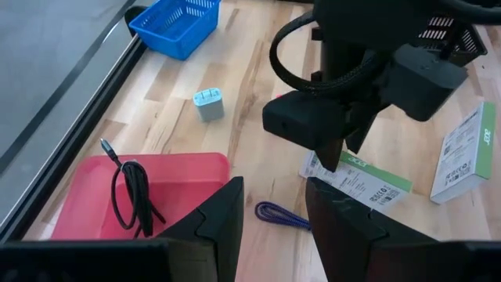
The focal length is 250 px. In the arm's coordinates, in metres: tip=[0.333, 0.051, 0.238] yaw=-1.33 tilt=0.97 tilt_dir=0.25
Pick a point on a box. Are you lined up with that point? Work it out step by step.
Box: at (465, 160)
Where the gripper would land if it went straight down: (264, 274)
Error right in the picture ≈ 0.236 m
Error up in the picture ≈ 0.107 m
Picture right, in the arm's axes = (cos(yaw), sin(yaw)) = (cos(-1.33), sin(-1.33)) = (0.238, -0.971)
Picture up, in the arm's axes = (-sin(yaw), cos(yaw)) = (0.971, 0.238)
Move = error right × picture right + error up × picture up = 0.236 × (0.238, -0.971) + 0.107 × (0.971, 0.238) = (0.160, -0.204) m
New position = tip + move = (0.333, 0.051) + (0.160, -0.204) = (0.493, -0.153) m
Length of the move = √(0.160² + (-0.204)²) = 0.259 m
Lined up (within 0.02 m)? 0.259 ≥ 0.02, so no
